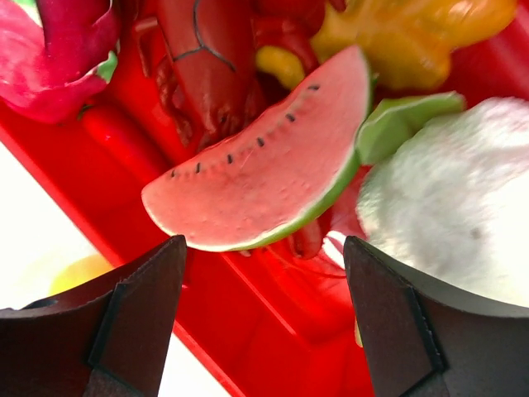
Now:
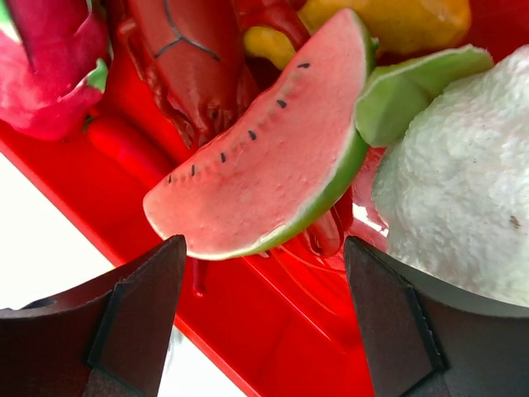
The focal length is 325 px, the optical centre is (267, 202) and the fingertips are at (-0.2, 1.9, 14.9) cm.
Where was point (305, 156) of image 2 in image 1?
[309, 166]
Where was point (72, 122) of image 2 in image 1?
[72, 108]
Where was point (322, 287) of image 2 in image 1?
[297, 287]
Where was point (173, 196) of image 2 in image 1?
[175, 190]
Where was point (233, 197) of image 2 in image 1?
[237, 195]
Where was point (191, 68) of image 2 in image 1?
[208, 75]
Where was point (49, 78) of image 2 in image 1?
[60, 63]
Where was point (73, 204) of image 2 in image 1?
[64, 189]
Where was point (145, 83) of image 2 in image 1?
[151, 80]
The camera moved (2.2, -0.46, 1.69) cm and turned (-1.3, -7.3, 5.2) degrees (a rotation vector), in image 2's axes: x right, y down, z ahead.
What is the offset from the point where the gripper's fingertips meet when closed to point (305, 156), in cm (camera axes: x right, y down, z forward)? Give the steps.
Same point in image 1: (309, 166)
Lens distortion: small
With the camera's turn undone = (309, 166) rotated by (1.3, 7.3, -5.2) degrees = (348, 152)
Disparity in x = 348 - 305 = 43 px
Pixels from centre = 348 - 267 = 81 px
Depth = (focal length * move right - pixels from centre * move ahead) / disparity = (325 * 2.2 - 81 * 1.69) / 43 = (715 - 136.89) / 43 = 578.11 / 43 = 13.4 cm
Right of the camera = (x - centre x) * depth / focal length = (305 - 267) * 13.4 / 325 = 1.6 cm
Down from the camera = (y - centre y) * depth / focal length = (156 - 202) * 13.4 / 325 = -1.9 cm
Offset = (right, down, depth) - fingertips = (1.6, -1.9, 13.4) - (-0.2, 1.9, 14.9) = (1.8, -3.8, -1.5) cm
Between the fingers? no
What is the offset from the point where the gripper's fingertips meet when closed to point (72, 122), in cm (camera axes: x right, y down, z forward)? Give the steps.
Same point in image 1: (72, 108)
Lens distortion: small
With the camera's turn undone = (72, 108) rotated by (1.3, 7.3, -5.2) degrees = (116, 122)
Disparity in x = 116 - 72 = 44 px
Pixels from centre = 116 - 267 = -151 px
Depth = (focal length * move right - pixels from centre * move ahead) / disparity = (325 * 2.2 - (-151) * 1.69) / 44 = (715 - (-255.19)) / 44 = 970.19 / 44 = 22.0 cm
Right of the camera: about -13.4 cm
Down from the camera: about -5.4 cm
Offset = (right, down, depth) - fingertips = (-13.4, -5.4, 22.0) - (-0.2, 1.9, 14.9) = (-13.2, -7.3, 7.1) cm
Between the fingers? no
